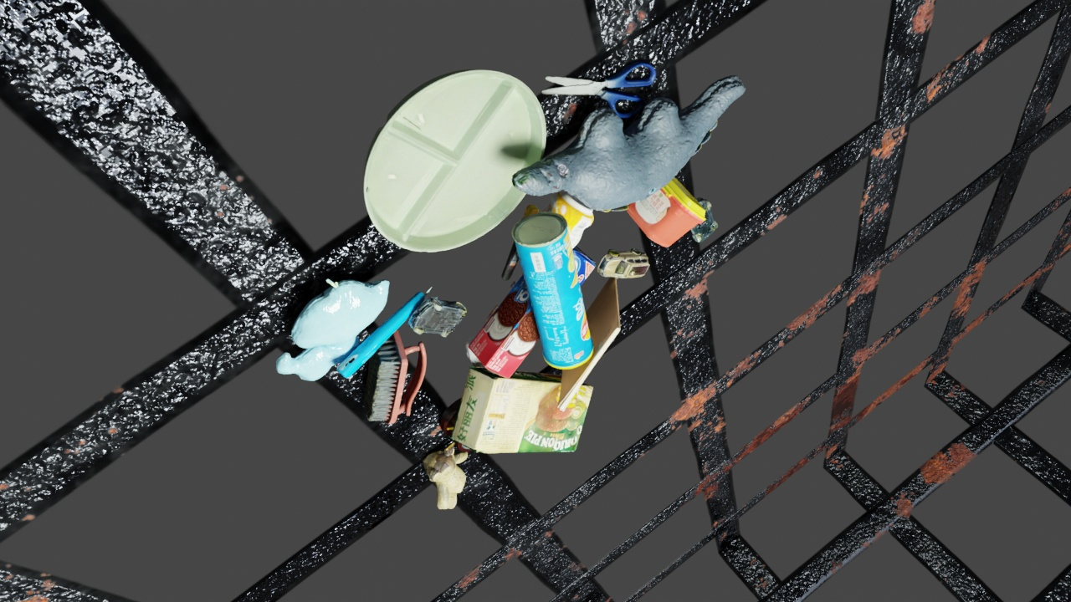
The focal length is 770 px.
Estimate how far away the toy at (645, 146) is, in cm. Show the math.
Endpoints: (513, 182), (745, 87)
Physical size ~ 31.5 cm
Size in the image = sqrt((745 - 513)**2 + (182 - 87)**2) = 251 px
Distance = focal length * physical size / size in the image = 770 * 31.5 / 251 = 96.6 cm
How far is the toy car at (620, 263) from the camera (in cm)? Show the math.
Endpoints: (597, 265), (650, 265)
Physical size ~ 8.0 cm
Size in the image = 650 - 597 = 53 px
Distance = focal length * physical size / size in the image = 770 * 8.0 / 53 = 116.2 cm
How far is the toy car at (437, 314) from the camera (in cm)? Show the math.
Endpoints: (410, 316), (464, 316)
Physical size ~ 7.2 cm
Size in the image = 464 - 410 = 54 px
Distance = focal length * physical size / size in the image = 770 * 7.2 / 54 = 102.7 cm
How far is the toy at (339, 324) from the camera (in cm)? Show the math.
Endpoints: (383, 280), (306, 381)
Physical size ~ 14.9 cm
Size in the image = sqrt((383 - 306)**2 + (381 - 280)**2) = 127 px
Distance = focal length * physical size / size in the image = 770 * 14.9 / 127 = 90.3 cm
